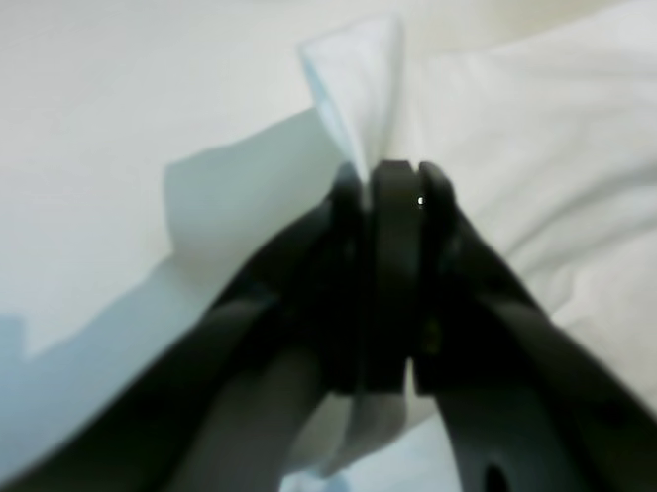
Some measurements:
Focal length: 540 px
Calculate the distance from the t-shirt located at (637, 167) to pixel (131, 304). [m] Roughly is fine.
approx 0.20m

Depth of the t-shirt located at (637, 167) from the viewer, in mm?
212mm, roughly.

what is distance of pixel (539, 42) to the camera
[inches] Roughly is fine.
Approximately 8in.

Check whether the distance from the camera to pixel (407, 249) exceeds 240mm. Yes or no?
No.

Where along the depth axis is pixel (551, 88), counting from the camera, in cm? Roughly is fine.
Depth: 21cm.

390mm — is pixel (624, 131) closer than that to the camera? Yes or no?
Yes.

